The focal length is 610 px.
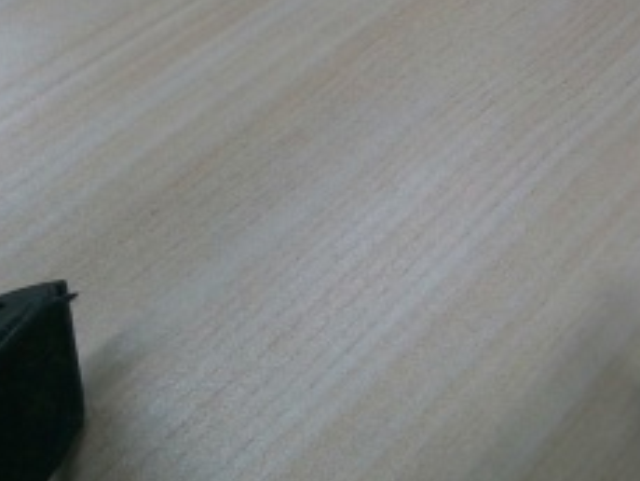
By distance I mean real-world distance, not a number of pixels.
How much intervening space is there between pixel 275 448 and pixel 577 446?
1.93 inches

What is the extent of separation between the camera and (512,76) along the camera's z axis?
13.3cm

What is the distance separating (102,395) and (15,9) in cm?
9.5

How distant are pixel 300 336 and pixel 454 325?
1.07 inches

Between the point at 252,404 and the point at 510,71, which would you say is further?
the point at 510,71

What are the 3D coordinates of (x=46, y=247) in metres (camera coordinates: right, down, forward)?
(-0.051, 0.001, 0.112)

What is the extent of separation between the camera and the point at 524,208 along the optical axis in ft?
0.39

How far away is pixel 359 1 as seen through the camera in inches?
5.63

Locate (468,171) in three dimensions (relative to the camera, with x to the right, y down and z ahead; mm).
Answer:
(30, -14, 121)

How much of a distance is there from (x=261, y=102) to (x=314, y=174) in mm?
21

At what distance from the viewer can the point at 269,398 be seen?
100 mm

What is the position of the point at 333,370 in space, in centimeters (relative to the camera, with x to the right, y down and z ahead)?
(0.2, 2.2, 10.2)

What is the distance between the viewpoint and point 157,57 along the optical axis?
0.440 ft

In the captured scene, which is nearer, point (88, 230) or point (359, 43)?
point (88, 230)

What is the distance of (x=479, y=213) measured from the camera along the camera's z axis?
117 mm

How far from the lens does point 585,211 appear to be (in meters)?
0.12

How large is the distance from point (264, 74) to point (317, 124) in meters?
0.02

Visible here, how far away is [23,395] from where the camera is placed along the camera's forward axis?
70 mm

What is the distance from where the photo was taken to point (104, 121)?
0.13 meters

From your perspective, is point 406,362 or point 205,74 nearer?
point 406,362
